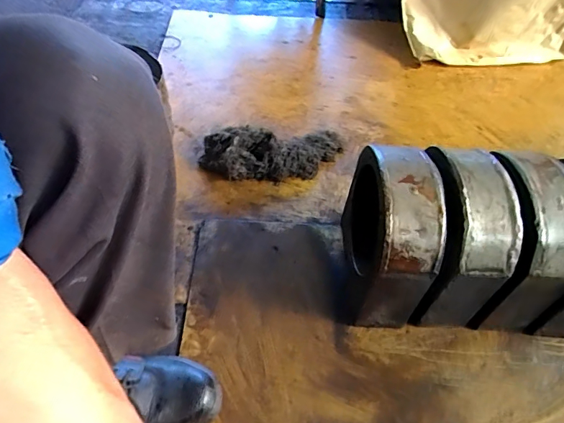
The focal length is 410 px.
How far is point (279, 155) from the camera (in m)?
0.841
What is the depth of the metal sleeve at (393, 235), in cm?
63.5
